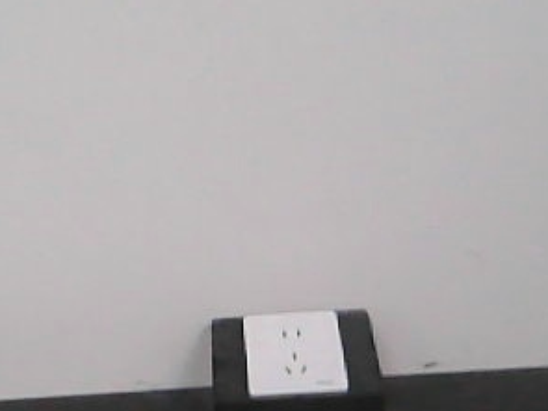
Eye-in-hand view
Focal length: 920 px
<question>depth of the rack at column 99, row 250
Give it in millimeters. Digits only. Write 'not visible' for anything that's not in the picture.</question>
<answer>not visible</answer>
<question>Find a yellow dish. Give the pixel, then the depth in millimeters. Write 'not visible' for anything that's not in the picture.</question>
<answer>not visible</answer>
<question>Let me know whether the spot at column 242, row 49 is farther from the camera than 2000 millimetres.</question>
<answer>no</answer>
